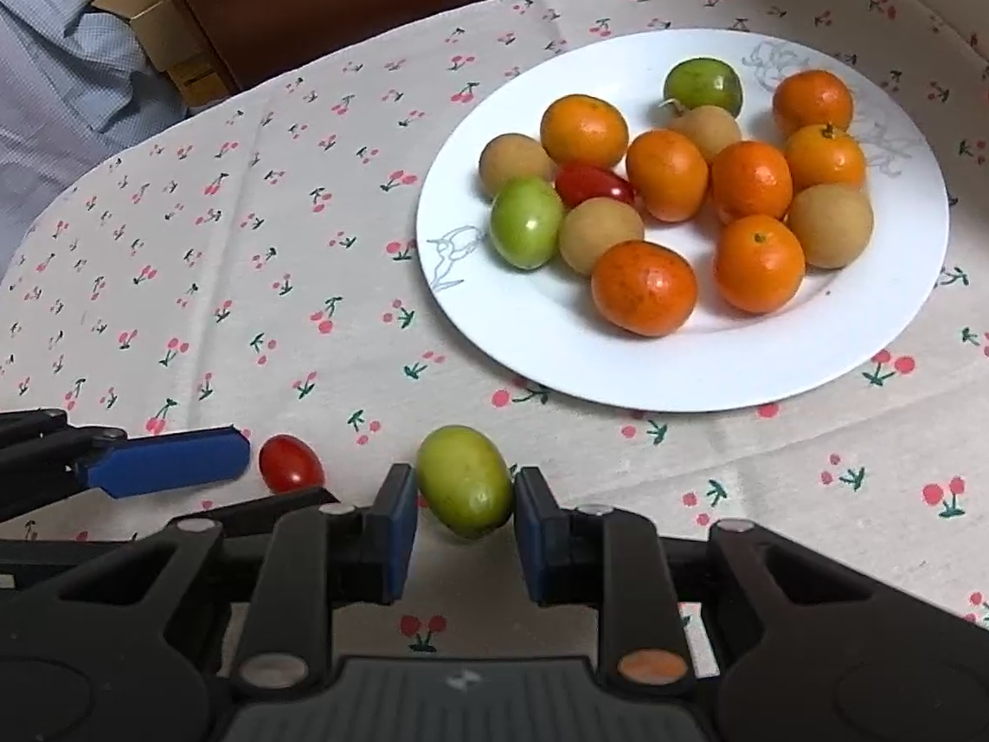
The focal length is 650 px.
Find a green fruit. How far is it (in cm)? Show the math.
Position in the image: (463, 475)
Opposite edges: (434, 430), (493, 528)
Span in the image = √((493 - 434)² + (528 - 430)²) = 114 px
Real span ≈ 2.6 cm
Distance from the camera = focal length × real span / span in the image = 650 × 2.6 / 114 = 14.8 cm
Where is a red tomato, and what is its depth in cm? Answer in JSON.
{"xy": [290, 464], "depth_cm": 20.0}
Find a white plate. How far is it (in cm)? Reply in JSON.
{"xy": [540, 323], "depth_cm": 20.8}
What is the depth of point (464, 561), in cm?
17.6
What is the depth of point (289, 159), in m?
0.336
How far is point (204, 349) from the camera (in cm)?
26.8
